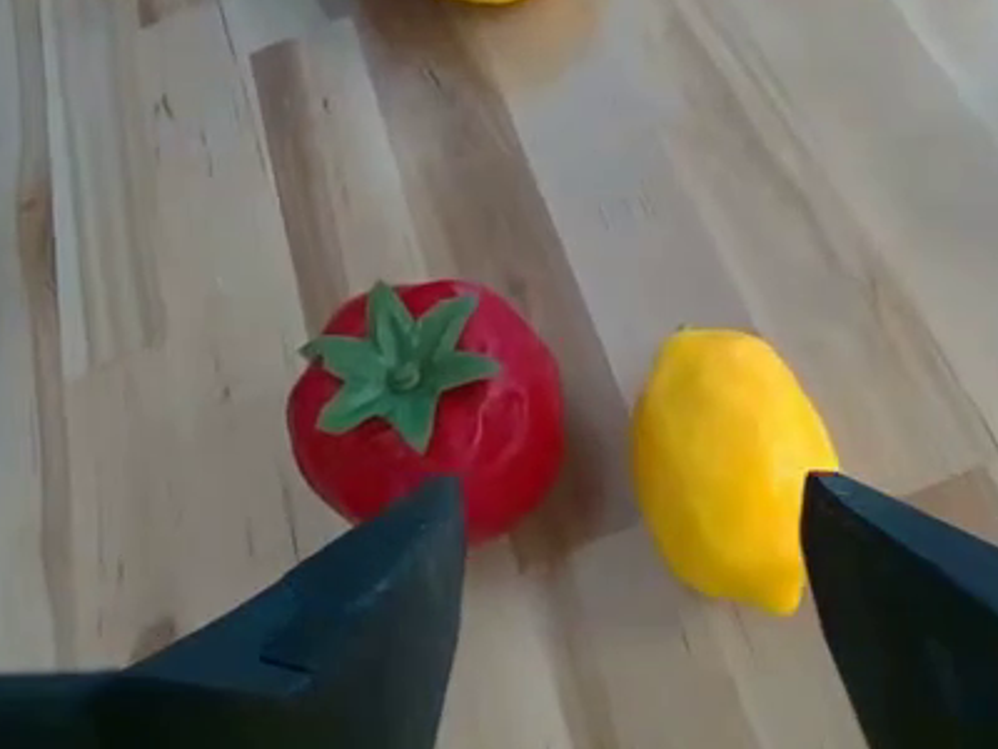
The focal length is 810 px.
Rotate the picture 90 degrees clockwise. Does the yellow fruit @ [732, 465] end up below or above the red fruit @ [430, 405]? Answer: Below
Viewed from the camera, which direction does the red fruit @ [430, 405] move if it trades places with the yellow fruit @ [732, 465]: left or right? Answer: Right
